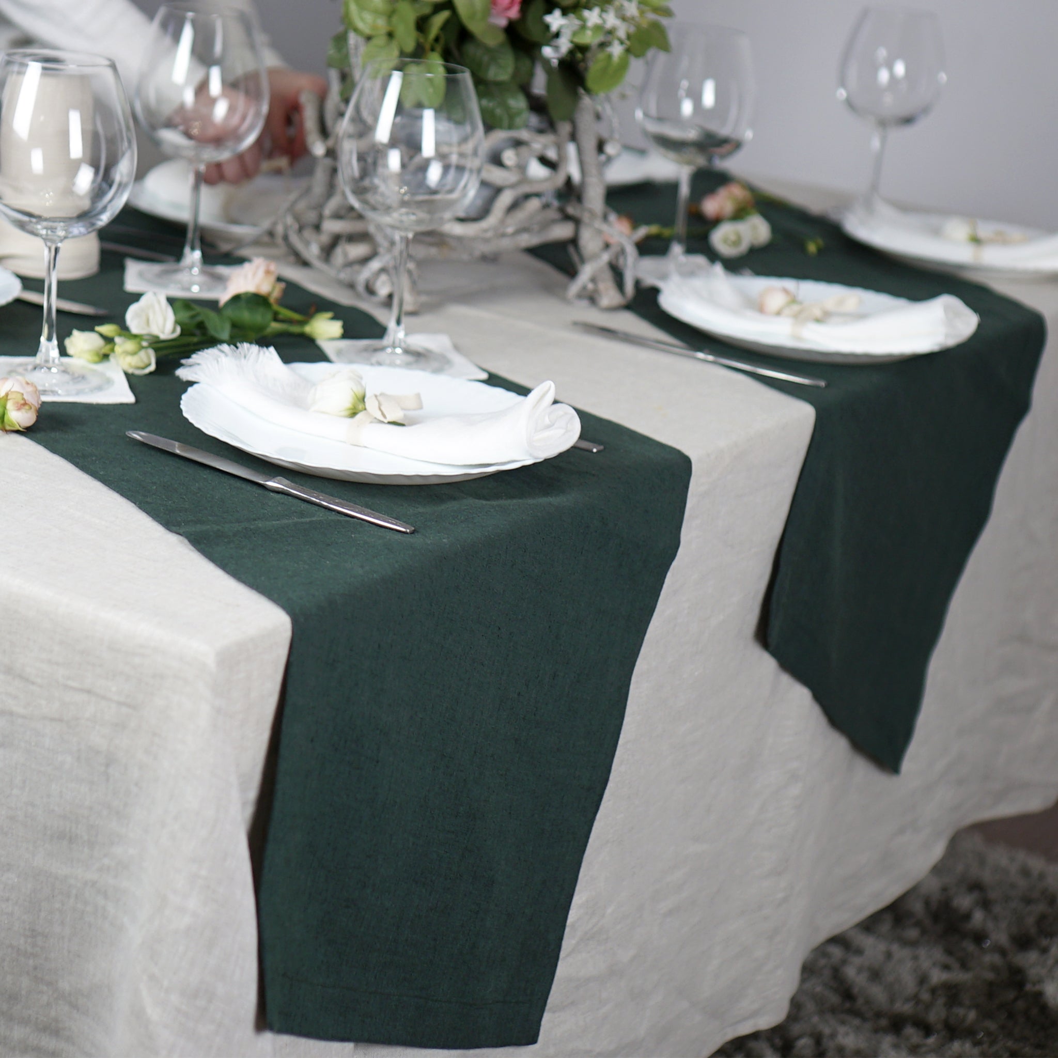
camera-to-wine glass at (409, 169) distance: 1.5 m
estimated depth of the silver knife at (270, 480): 1.2 m
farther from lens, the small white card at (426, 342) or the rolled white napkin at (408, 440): The small white card
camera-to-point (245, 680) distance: 1.1 m
